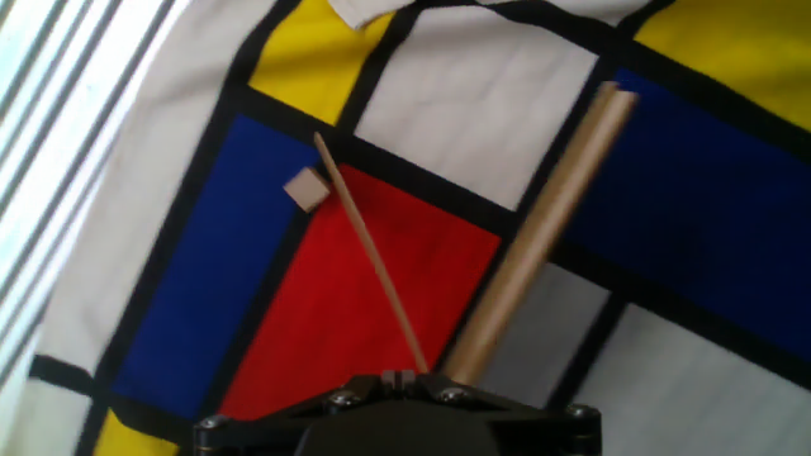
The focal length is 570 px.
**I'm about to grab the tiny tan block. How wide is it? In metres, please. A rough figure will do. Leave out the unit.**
0.03

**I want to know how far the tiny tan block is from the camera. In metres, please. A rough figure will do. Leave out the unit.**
0.50

